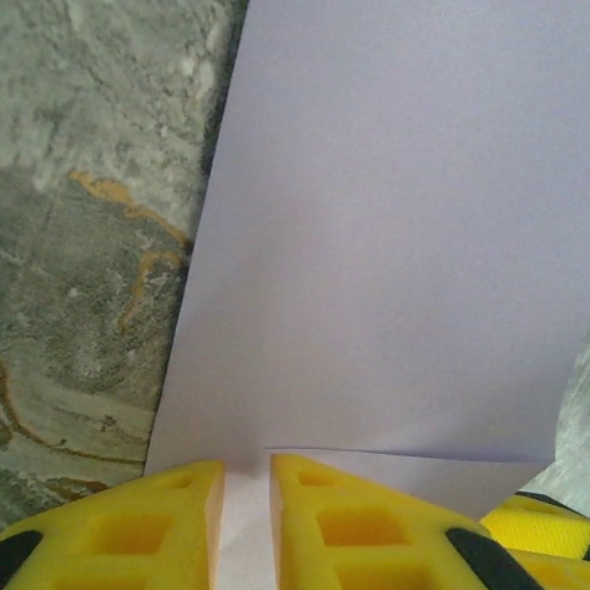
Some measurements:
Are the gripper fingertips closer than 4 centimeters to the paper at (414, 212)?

No

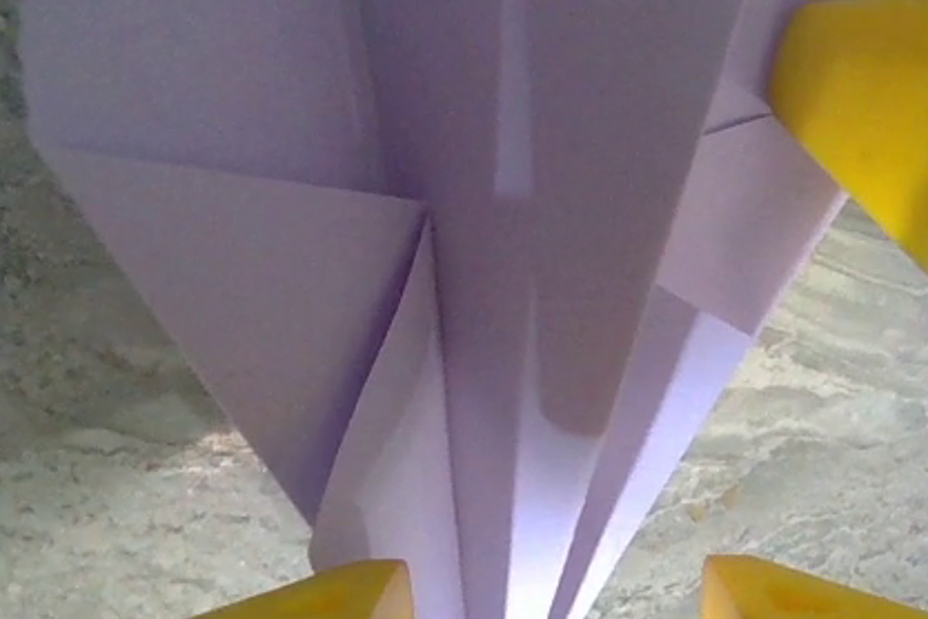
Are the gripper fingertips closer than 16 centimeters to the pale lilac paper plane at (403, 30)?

Yes

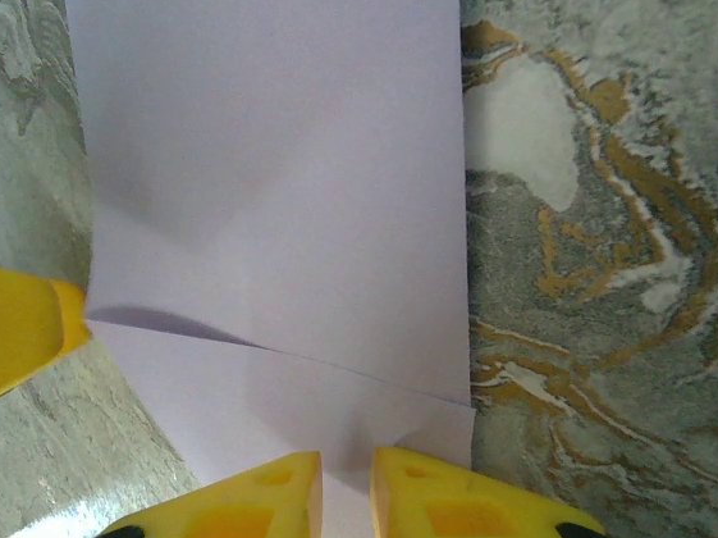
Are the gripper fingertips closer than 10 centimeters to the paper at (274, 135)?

Yes

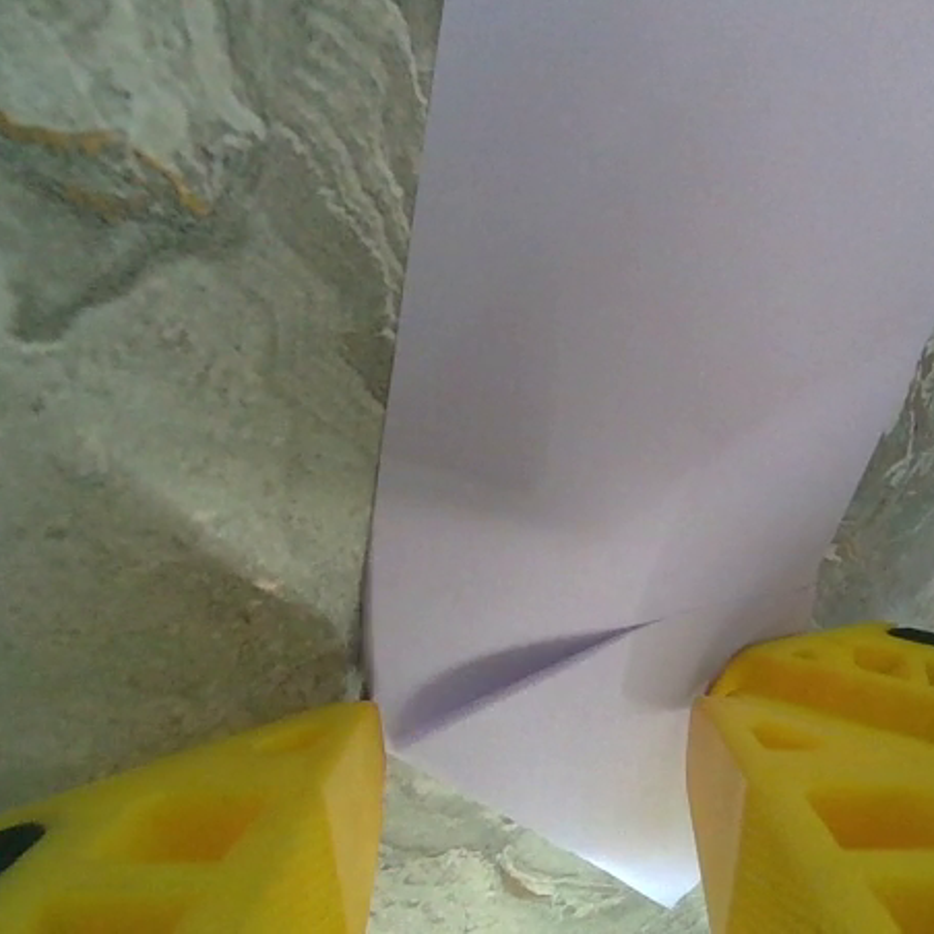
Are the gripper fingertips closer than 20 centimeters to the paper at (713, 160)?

Yes

